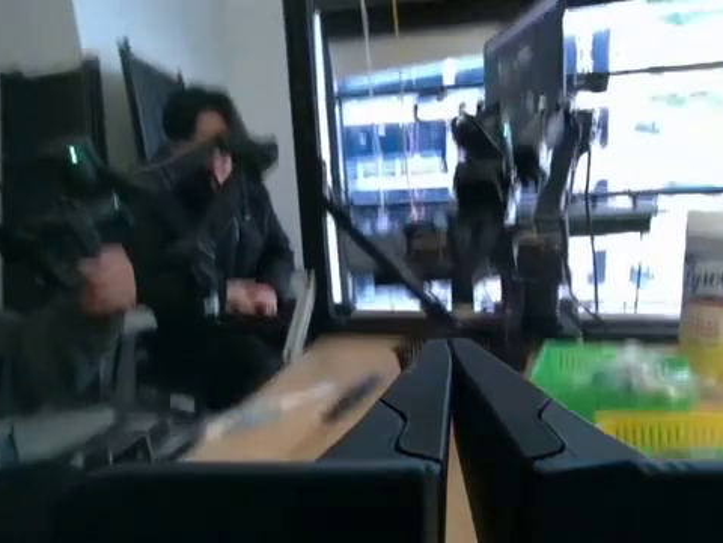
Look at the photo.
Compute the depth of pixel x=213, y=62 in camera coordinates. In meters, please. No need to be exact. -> 3.4
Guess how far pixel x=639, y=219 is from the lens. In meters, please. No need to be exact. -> 1.2
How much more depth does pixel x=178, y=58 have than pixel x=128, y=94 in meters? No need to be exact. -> 0.6
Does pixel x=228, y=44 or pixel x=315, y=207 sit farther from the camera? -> pixel x=228, y=44
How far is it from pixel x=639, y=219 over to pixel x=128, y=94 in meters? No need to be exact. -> 2.5
